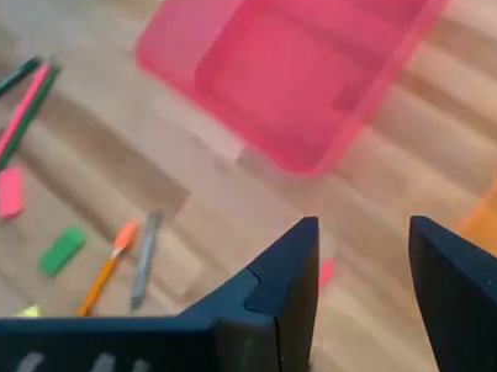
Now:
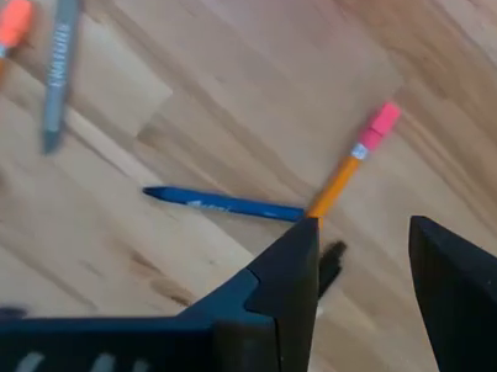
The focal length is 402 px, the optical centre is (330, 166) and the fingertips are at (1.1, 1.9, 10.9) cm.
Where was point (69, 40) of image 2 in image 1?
[150, 243]
